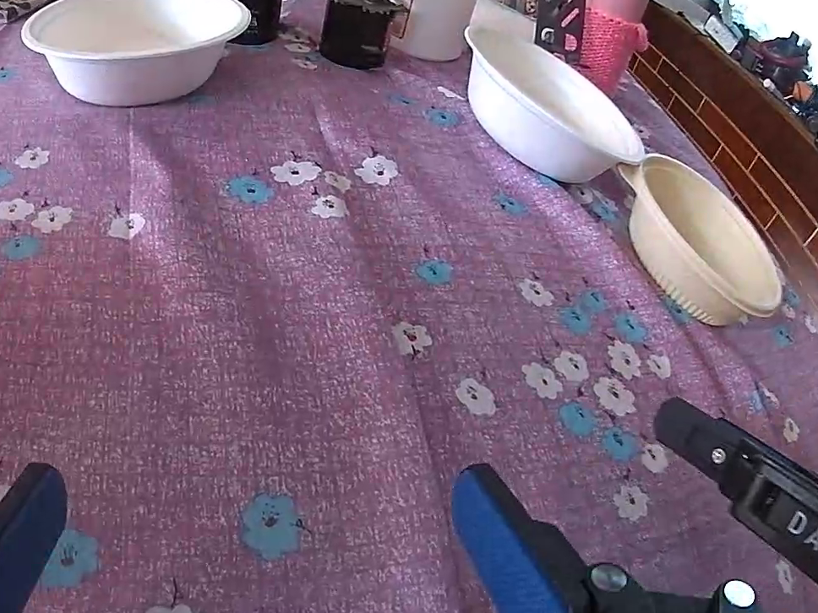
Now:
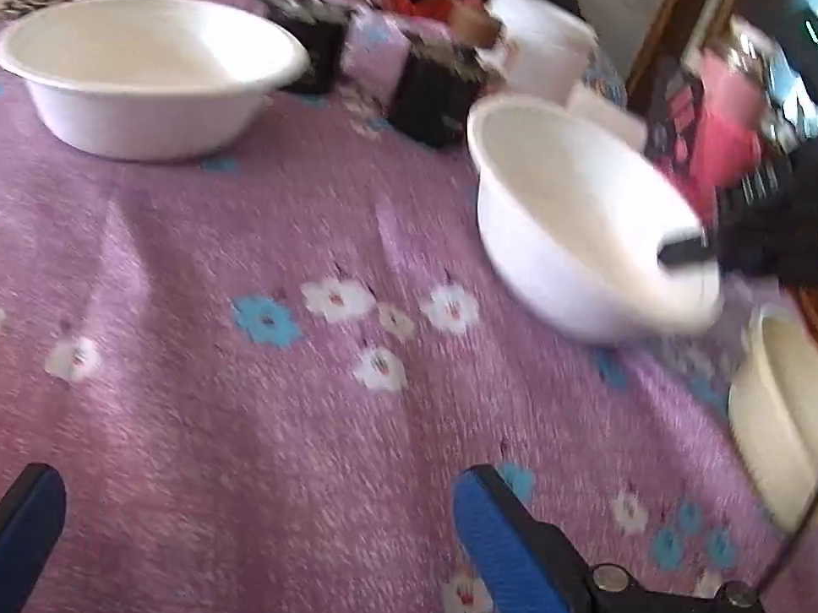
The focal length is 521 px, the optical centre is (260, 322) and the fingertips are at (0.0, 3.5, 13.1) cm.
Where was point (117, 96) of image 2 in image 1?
[120, 60]
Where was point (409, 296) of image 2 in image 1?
[345, 165]
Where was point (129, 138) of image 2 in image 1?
[134, 89]
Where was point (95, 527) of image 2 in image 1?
[161, 313]
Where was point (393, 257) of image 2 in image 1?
[332, 143]
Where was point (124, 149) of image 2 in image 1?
[131, 97]
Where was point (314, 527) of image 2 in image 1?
[299, 296]
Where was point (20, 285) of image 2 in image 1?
[79, 192]
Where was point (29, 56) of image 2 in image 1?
[49, 38]
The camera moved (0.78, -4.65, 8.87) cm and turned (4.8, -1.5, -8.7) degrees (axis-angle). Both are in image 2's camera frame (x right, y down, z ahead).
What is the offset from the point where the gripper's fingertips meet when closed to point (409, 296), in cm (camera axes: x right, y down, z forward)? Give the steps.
In image 1: (345, 165)
Lens distortion: too large to triangulate
Depth ≈ 20.2 cm
Right of the camera = (x - centre x) × depth / focal length = (409 - 260) × 20.2 / 521 = 5.8 cm
Down from the camera = (y - centre y) × depth / focal length = (296 - 322) × 20.2 / 521 = -1.0 cm
From the fingertips = (right, down, depth) - fingertips = (5.8, -1.0, 20.2) - (0.0, 3.5, 13.1) = (5.8, -4.5, 7.1) cm
Is that point where the fingertips would close? no
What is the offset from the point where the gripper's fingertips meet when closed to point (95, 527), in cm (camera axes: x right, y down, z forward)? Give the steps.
In image 1: (161, 313)
Lens distortion: too large to triangulate
Depth ≈ 12.5 cm
Right of the camera ≈ -4.4 cm
Down from the camera ≈ 5.4 cm
From the fingertips = (right, down, depth) - fingertips = (-4.4, 5.4, 12.5) - (0.0, 3.5, 13.1) = (-4.4, 1.9, -0.6) cm
Is that point where the fingertips would close? maybe
